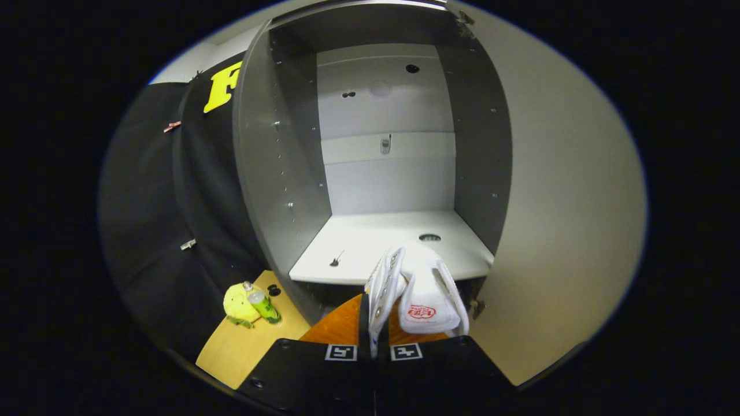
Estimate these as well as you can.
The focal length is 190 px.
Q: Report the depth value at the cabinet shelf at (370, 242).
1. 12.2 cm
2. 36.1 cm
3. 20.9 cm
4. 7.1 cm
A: 2
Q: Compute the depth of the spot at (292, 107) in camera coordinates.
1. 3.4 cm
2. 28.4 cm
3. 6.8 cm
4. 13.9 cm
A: 2
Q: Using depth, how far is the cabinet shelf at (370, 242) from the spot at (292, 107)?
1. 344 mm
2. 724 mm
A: 1
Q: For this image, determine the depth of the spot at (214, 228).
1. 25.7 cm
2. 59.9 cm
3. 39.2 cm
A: 2
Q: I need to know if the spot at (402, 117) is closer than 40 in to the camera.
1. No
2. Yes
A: 2
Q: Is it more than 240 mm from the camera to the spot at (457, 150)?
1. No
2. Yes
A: 2
